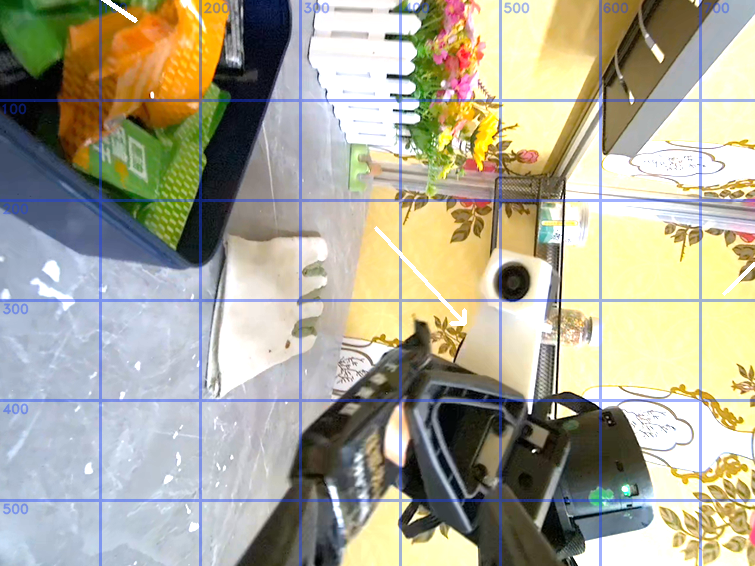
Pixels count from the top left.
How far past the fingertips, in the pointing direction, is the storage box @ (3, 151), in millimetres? 60
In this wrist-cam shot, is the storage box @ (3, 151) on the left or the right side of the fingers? left
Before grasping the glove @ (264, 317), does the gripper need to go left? Yes
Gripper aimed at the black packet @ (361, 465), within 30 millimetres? Yes
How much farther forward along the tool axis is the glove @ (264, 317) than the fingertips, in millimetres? 279
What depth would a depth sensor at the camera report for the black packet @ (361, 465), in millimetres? 118
